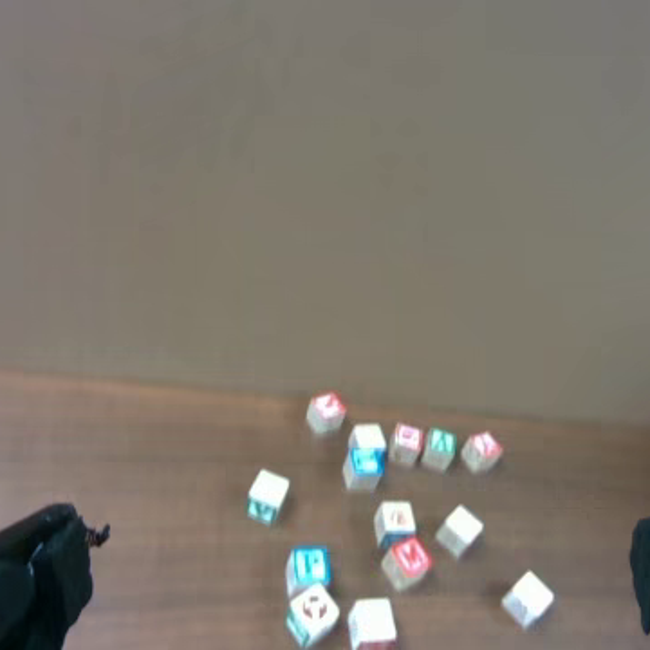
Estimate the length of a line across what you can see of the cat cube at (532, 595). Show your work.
Actual span ~ 4.1 cm
Edge pixels: (513, 615), (545, 583)
Apparent span = sqrt((545 - 513)**2 + (615 - 583)**2) = 45 px
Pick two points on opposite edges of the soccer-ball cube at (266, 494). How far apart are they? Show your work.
Actual span ~ 4.5 cm
Edge pixels: (257, 520), (275, 473)
Apparent span = sqrt((275 - 257)**2 + (520 - 473)**2) = 50 px
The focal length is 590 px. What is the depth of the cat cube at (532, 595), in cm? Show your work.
Depth = focal length * actual span / apparent span = 590 * 4.1 / 45 = 53.8 cm
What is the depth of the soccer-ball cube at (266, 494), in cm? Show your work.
Depth = focal length * actual span / apparent span = 590 * 4.5 / 50 = 53.1 cm
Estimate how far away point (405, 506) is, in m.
0.560
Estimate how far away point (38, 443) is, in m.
0.538
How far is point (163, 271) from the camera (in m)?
0.541
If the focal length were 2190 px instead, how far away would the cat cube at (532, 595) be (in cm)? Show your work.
Depth = focal length * actual span / apparent span = 2190 * 4.1 / 45 = 199.5 cm
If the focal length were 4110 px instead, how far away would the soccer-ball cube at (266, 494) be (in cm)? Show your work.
Depth = focal length * actual span / apparent span = 4110 * 4.5 / 50 = 369.9 cm
